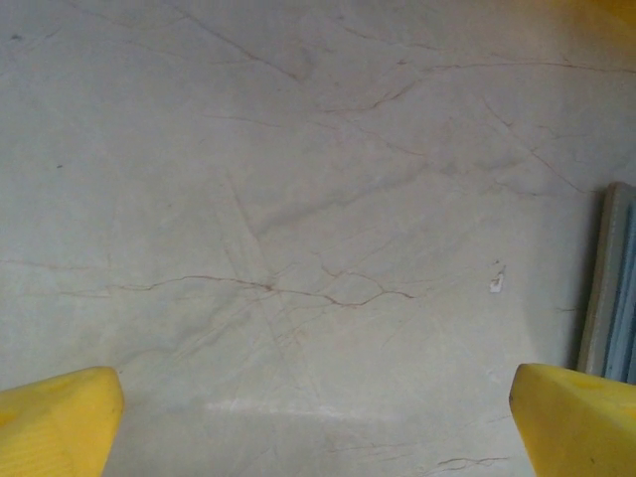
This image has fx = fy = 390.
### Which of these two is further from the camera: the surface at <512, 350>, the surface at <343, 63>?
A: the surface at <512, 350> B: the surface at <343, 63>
A

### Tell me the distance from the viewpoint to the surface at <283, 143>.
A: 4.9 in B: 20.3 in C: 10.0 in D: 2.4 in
A

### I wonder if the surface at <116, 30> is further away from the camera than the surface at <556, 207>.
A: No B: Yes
A

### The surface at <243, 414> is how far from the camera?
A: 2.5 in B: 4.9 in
B

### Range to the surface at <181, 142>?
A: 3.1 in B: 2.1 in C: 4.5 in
C

